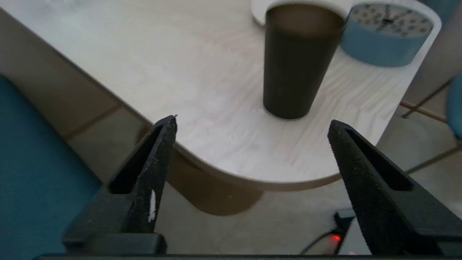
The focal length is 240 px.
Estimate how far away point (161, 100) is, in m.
0.332
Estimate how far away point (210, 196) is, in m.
1.031
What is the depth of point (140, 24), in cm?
52.7
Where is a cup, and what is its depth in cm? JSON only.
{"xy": [299, 73], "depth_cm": 23.9}
